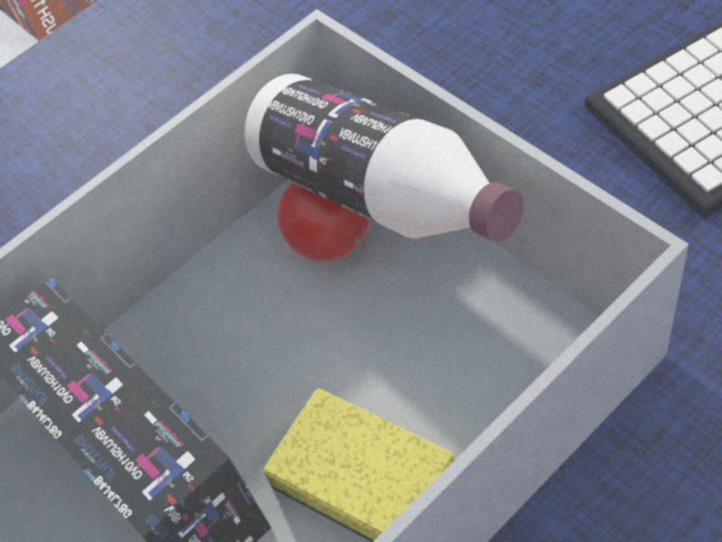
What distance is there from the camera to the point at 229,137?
711 mm

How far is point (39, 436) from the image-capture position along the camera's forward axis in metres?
0.689

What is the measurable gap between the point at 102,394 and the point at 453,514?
20.2 centimetres

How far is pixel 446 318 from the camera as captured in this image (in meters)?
0.697

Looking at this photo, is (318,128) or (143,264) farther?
(143,264)

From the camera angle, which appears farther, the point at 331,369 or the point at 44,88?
the point at 44,88

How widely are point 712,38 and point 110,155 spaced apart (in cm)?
46.9

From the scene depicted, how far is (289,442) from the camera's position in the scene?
2.077ft

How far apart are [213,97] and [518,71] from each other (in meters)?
0.262

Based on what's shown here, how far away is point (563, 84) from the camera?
803mm

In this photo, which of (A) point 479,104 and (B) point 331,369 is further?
(A) point 479,104

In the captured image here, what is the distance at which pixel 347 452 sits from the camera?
62.4 centimetres

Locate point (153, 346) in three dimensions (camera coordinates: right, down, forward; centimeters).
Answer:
(-14.1, 5.1, 71.6)

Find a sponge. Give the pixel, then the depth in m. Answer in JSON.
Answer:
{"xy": [353, 465], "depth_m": 0.619}

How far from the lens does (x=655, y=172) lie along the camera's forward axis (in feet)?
2.431

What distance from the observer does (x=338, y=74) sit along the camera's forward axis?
736mm

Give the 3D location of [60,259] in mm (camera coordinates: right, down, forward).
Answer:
(-189, -7, 662)

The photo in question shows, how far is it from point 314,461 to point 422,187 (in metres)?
0.176
